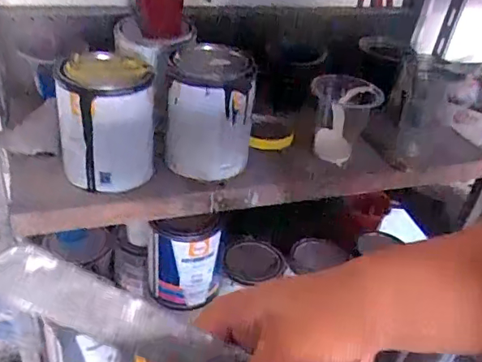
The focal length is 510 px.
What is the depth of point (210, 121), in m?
0.551
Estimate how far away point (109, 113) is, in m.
0.530
